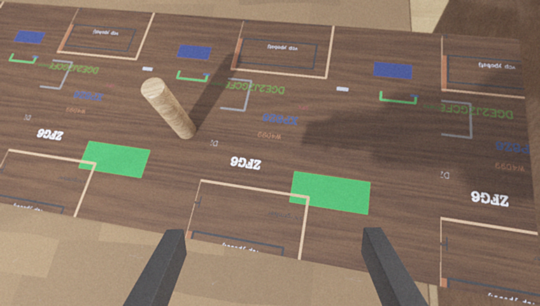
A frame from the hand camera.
Question: ok so the cylinder at <168, 107> and the point at <185, 44>, which one is further away from the camera in this shot
Reply in plain English.
Answer: The point at <185, 44> lies farther out.

Question: ok so the point at <128, 2> and the point at <213, 150>, which one is further away from the camera in this shot
Reply in plain English.
Answer: The point at <128, 2> lies farther out.

Question: ok so the point at <383, 87> and the point at <472, 196>, which one is further away from the camera in this shot
Reply in plain English.
Answer: The point at <383, 87> lies farther out.

Question: ok so the point at <318, 11> and the point at <415, 153>, which one is further away from the camera in this shot
Reply in plain English.
Answer: The point at <318, 11> lies farther out.

Question: Straight-line distance, the cylinder at <168, 107> to the point at <185, 44>? I need it in inches. Reply in plain English.
Answer: Roughly 5.0 inches.

Question: Give an estimate of the distance between the point at <213, 150> and the point at <318, 11>. I need it in inches. Reply in plain English.
Answer: Roughly 7.5 inches.

